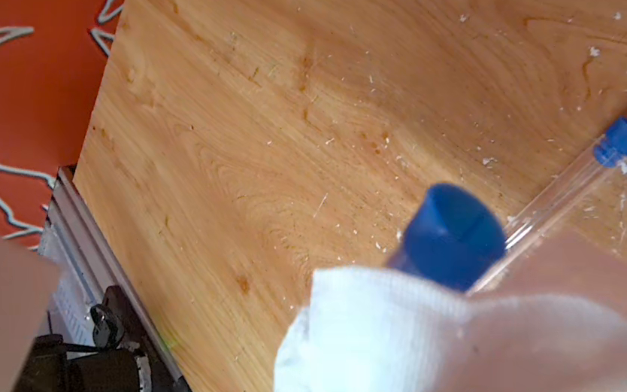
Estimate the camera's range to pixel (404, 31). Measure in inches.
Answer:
Somewhere near 12.5 inches.
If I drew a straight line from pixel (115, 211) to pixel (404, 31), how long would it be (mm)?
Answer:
About 415 millimeters apart.
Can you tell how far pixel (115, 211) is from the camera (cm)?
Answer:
I'd estimate 60.5 centimeters.
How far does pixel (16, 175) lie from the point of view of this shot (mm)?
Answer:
707 millimeters or so.
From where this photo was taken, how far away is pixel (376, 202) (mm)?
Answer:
Looks like 331 millimeters.
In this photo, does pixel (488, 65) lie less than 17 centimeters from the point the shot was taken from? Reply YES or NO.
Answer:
NO.
